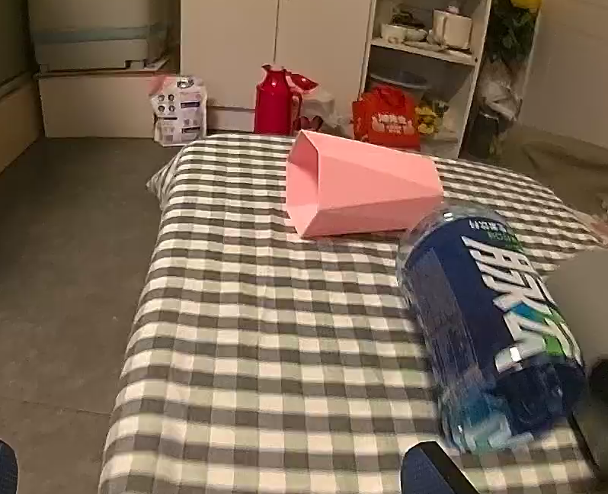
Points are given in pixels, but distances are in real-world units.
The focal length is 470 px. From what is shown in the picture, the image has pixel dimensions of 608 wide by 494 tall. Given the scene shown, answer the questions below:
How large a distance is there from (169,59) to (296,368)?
1793 mm

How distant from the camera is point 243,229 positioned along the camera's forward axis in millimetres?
311

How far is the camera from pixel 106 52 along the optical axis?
5.071 ft

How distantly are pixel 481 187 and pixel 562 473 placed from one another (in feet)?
1.006

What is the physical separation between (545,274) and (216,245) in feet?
0.818

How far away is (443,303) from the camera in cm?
20.5

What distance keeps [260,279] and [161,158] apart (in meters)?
1.448

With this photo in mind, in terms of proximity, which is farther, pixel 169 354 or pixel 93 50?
pixel 93 50

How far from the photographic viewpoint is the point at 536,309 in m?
0.177

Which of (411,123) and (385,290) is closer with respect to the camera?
(385,290)

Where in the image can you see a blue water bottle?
(492, 323)

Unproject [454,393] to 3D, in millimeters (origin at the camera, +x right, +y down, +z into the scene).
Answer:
(61, 55, 172)

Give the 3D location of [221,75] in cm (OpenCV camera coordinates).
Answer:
(-29.4, -67.5, 172.6)

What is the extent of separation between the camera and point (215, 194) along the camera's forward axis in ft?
1.131

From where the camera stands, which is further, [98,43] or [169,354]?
[98,43]

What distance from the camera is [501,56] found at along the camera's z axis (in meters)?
1.899

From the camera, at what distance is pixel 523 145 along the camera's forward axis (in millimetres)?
957

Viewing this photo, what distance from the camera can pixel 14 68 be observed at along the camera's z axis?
56.95 inches
